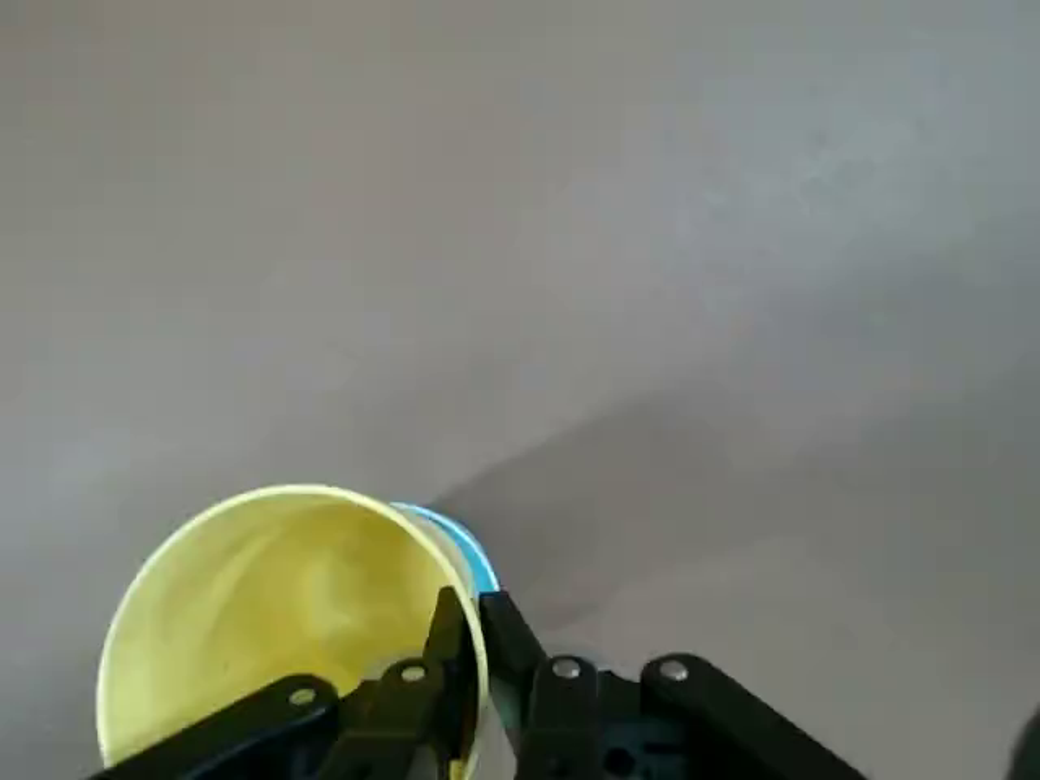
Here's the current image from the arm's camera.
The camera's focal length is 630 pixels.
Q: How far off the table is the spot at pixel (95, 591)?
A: 0.0 centimetres
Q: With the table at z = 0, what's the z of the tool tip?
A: 12.7 centimetres
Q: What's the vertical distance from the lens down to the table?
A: 28.1 centimetres
